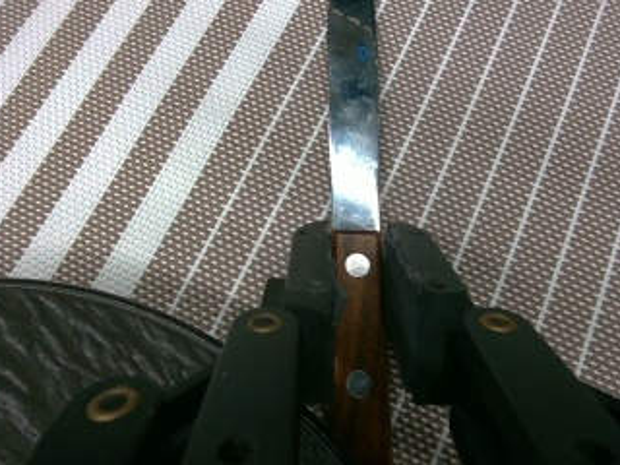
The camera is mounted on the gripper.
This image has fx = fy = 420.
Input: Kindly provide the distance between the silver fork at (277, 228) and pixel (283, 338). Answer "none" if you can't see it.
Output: none
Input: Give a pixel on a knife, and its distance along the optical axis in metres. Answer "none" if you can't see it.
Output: (353, 165), 0.094 m
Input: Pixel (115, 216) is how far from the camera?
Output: Approximately 0.119 m
